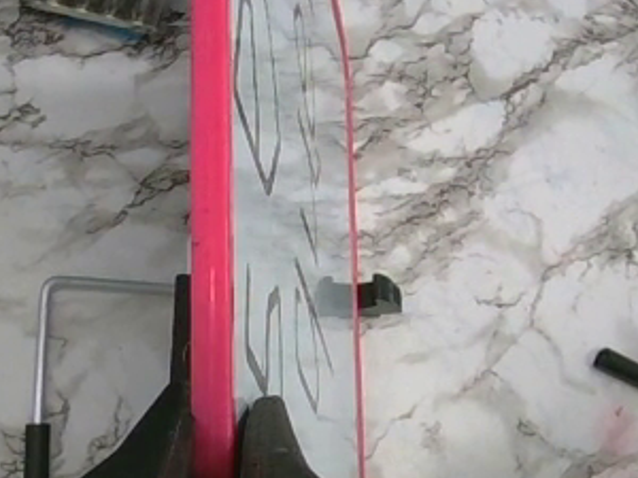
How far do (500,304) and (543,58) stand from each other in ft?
0.537

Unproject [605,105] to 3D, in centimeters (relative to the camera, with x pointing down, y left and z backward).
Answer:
(-8.3, -17.9, -54.7)

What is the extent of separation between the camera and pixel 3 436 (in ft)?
1.088

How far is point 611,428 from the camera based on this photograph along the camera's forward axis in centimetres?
48.3

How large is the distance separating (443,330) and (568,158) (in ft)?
0.485

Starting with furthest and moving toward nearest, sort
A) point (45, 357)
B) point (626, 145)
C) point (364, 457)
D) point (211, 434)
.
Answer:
1. point (626, 145)
2. point (364, 457)
3. point (45, 357)
4. point (211, 434)

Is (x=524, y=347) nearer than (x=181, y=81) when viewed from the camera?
No

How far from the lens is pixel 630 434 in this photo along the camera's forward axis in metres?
0.488

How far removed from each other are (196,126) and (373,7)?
0.366 m

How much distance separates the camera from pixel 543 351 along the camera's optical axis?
474 mm

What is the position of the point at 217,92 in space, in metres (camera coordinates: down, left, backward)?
(-0.024, 0.017, -0.138)

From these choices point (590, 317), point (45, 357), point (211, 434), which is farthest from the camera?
point (590, 317)

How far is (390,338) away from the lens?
431mm

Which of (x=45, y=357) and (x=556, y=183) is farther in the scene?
(x=556, y=183)

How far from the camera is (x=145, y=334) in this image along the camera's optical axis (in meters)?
0.371

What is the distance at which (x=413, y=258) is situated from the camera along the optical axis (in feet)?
1.478

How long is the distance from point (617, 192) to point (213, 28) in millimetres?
441

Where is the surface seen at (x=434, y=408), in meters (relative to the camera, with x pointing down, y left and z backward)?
(0.089, -0.060, -0.432)

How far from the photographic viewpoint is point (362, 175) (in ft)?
1.473

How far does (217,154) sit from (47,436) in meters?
0.242

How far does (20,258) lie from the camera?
35.5 centimetres

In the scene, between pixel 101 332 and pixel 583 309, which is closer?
pixel 101 332

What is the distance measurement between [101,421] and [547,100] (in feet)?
1.088
